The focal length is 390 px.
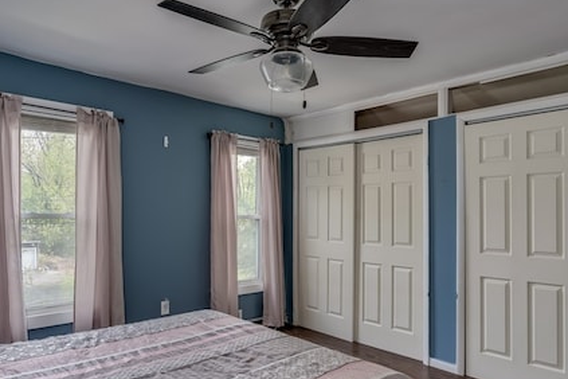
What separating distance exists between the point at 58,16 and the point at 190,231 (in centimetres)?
208

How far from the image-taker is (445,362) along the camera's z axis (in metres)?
3.37

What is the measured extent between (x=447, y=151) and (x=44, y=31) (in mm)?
3195

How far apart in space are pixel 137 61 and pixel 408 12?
1946 mm

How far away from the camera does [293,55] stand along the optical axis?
6.50 ft

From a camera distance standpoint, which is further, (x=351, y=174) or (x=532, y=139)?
(x=351, y=174)

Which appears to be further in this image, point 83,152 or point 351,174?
point 351,174

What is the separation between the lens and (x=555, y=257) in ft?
9.55

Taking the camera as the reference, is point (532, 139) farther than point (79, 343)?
Yes

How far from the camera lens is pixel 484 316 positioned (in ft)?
10.5

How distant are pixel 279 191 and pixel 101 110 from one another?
2.13 meters

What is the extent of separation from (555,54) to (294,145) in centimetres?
258

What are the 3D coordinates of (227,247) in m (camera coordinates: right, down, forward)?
(-0.59, 0.62, 3.95)

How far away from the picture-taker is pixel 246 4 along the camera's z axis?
87.8 inches

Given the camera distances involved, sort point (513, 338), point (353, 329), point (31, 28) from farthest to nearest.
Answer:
point (353, 329)
point (513, 338)
point (31, 28)

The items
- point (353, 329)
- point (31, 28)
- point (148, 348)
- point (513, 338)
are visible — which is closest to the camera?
point (148, 348)

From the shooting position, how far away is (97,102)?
3.29 metres

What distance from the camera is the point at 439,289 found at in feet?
11.4

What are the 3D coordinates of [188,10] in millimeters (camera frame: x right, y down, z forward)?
(-408, -751, 1708)

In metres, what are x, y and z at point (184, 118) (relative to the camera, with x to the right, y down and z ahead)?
(-0.99, -0.68, 3.87)

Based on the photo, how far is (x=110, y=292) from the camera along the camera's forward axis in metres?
3.11

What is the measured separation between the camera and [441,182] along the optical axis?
355 centimetres

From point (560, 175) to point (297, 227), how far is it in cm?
263
